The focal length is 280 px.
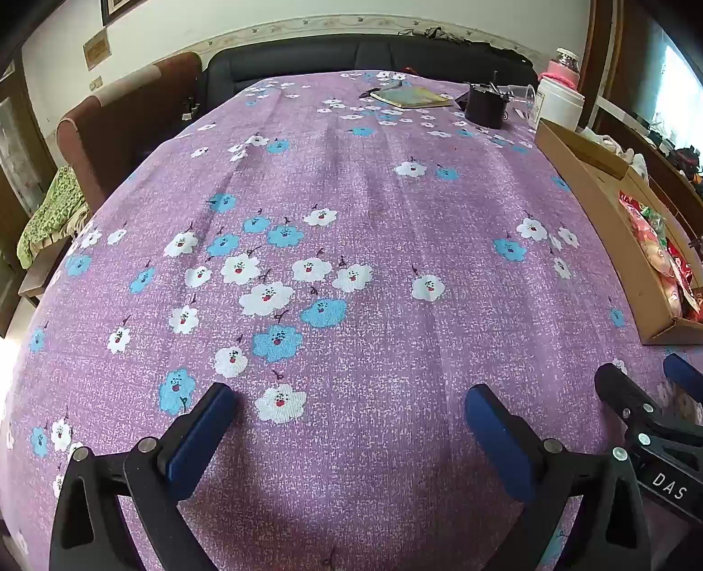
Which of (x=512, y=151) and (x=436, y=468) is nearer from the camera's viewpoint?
(x=436, y=468)

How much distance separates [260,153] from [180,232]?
114 mm

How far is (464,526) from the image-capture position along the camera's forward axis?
0.236 feet

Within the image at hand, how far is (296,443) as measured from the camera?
9.6 cm

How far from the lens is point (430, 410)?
0.342 feet

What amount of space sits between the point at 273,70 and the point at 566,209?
144.4 centimetres

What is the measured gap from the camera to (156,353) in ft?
0.380

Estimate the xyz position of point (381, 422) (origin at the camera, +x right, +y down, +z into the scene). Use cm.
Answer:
(1.2, 5.5, 10.2)

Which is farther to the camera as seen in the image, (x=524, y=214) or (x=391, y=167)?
(x=391, y=167)

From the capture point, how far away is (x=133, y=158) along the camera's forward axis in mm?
868

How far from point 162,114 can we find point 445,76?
1391 mm

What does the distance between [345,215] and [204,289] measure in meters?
0.099

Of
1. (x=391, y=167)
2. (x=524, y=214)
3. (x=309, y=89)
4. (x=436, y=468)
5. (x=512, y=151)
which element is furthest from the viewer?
(x=309, y=89)

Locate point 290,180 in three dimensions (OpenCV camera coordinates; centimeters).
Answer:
(-4.7, -8.2, 20.2)

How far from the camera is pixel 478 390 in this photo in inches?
3.79

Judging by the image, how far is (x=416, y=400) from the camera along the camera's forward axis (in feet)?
0.352

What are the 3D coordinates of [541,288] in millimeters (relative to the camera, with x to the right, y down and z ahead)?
(118, 0, 143)

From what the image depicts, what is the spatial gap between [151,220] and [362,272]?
0.580 ft

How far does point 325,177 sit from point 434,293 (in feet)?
0.414

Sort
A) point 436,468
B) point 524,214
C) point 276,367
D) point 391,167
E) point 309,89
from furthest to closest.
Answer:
point 309,89 > point 391,167 > point 524,214 > point 276,367 > point 436,468

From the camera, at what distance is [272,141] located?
0.249 meters

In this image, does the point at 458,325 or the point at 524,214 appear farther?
the point at 524,214

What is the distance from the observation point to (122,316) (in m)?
0.128
